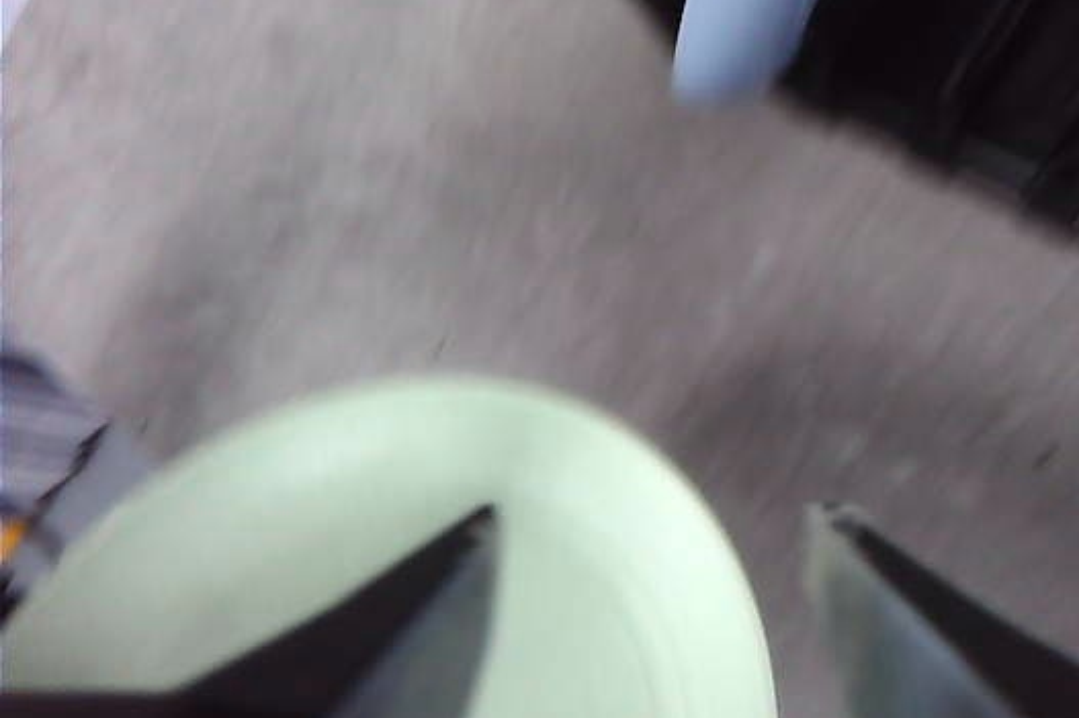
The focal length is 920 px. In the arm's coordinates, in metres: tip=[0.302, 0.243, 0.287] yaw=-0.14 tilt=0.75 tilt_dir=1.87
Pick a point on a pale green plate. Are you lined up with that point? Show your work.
Pale green plate: at (625, 663)
Going straight down, the gripper lands at: (909, 595)
Offset right in the image ≈ -0.059 m
Offset up in the image ≈ -0.024 m
Image right, in the arm's axes = (cos(yaw), sin(yaw)) = (cos(-0.14), sin(-0.14)) = (0.990, -0.140)
Image up, in the arm's axes = (-sin(yaw), cos(yaw)) = (0.140, 0.990)
Move = offset right × image right + offset up × image up = -0.059 × (0.990, -0.140) + (-0.024) × (0.140, 0.990) = (-0.062, -0.015) m
New position = tip + move = (0.302, 0.243) + (-0.062, -0.015) = (0.240, 0.228) m
Distance to move = √((-0.062)² + (-0.015)²) = 0.064 m
Lined up (within 0.02 m)? 0.064 ≥ 0.02, so no
